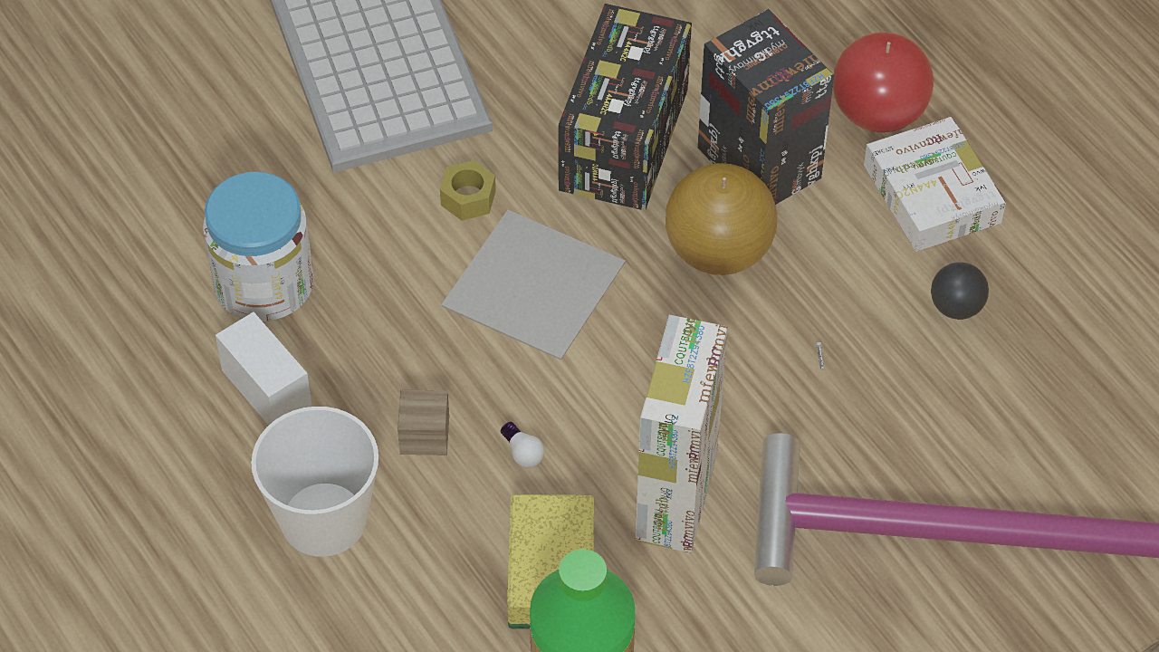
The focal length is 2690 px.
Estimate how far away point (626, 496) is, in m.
1.922
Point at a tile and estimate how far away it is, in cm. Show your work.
Location: (533, 284)
Edges: (474, 257), (593, 310)
Apparent size = √((593 - 474)² + (310 - 257)²) = 130 px
Physical size ≈ 10.2 cm
Depth = focal length × physical size / apparent size = 2690 × 10.2 / 130 = 211.1 cm
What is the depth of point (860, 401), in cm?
197.0
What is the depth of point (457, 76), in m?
2.125
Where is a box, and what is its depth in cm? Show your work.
Location: (933, 184)
Edges: (904, 132), (965, 235)
Apparent size = √((965 - 904)² + (235 - 132)²) = 120 px
Physical size ≈ 9.6 cm
Depth = focal length × physical size / apparent size = 2690 × 9.6 / 120 = 215.2 cm
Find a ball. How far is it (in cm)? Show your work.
Location: (960, 291)
Edges: (931, 290), (988, 290)
Apparent size = 988 - 931 = 57 px
Physical size ≈ 4.2 cm
Depth = focal length × physical size / apparent size = 2690 × 4.2 / 57 = 198.2 cm
